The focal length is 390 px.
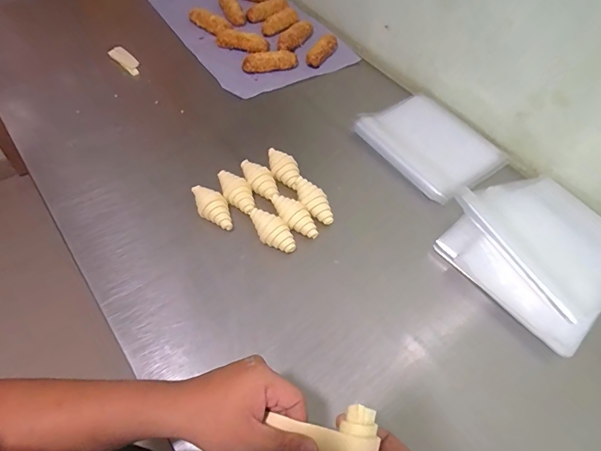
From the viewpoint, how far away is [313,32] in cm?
104.2

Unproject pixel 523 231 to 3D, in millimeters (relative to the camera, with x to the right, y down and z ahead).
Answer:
(383, 11, 679)

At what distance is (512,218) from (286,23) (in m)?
0.779

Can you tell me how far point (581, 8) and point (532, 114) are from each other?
18.5cm

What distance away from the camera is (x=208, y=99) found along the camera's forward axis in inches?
34.66

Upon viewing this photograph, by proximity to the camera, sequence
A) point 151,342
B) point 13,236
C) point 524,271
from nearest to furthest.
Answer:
point 151,342
point 524,271
point 13,236

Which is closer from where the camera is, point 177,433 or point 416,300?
point 177,433

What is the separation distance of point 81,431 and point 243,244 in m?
0.371

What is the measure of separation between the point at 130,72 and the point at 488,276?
87.0cm

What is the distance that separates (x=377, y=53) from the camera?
3.314ft

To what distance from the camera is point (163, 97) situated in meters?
0.880

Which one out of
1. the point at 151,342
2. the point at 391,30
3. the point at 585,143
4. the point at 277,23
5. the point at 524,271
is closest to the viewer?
the point at 151,342

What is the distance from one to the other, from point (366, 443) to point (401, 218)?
18.34 inches

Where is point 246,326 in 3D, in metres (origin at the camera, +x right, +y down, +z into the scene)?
(-0.080, 0.149, 0.581)

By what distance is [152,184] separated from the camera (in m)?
0.746

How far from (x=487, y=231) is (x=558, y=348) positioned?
20.3 cm

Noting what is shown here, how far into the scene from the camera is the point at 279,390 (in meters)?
0.347

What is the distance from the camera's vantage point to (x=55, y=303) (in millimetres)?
1785

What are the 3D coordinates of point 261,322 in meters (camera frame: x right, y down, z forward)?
(-0.058, 0.145, 0.588)

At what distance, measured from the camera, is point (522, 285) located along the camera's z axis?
61.4 cm

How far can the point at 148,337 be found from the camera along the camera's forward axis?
56.6 cm

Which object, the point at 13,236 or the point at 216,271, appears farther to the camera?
the point at 13,236

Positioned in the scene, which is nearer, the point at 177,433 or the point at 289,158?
the point at 177,433
